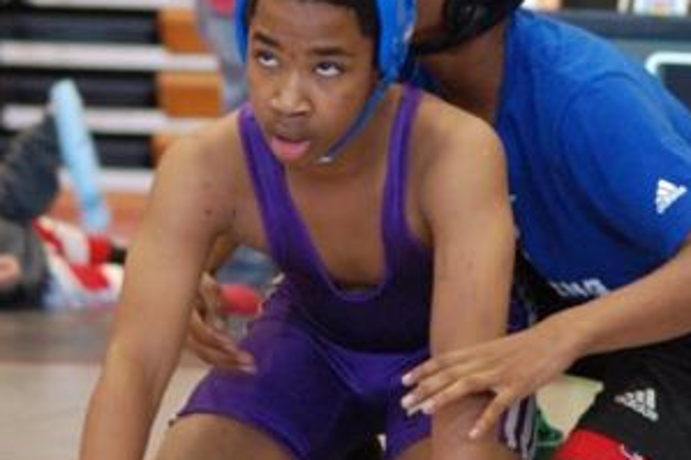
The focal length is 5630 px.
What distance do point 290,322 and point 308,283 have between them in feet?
1.28

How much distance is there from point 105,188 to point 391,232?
17.4m

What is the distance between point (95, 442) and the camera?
7.56 metres

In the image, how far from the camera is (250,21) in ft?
24.8

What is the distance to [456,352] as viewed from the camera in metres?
7.46

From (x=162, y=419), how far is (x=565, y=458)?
4.18 metres

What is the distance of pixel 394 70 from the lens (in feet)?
24.9

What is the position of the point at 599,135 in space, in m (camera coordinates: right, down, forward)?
(0.37, -0.14, 8.11)

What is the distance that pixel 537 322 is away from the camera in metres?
8.44

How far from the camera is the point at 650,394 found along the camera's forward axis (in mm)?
8356

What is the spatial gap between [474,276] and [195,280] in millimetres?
494

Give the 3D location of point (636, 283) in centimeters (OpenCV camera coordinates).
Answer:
(41, 8, 794)

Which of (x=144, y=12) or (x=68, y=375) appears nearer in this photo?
(x=68, y=375)

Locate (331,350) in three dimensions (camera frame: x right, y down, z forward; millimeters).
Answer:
(-21, 180, 8434)

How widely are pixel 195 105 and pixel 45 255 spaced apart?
821cm

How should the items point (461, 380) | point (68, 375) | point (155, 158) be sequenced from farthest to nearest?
1. point (155, 158)
2. point (68, 375)
3. point (461, 380)

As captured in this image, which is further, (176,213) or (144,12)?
(144,12)

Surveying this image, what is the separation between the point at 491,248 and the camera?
25.0 ft

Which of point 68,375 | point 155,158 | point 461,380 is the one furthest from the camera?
point 155,158

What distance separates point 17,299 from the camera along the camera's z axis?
17.2 m

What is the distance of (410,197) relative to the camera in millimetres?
7844

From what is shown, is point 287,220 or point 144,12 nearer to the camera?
point 287,220

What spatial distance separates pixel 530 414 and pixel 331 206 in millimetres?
483
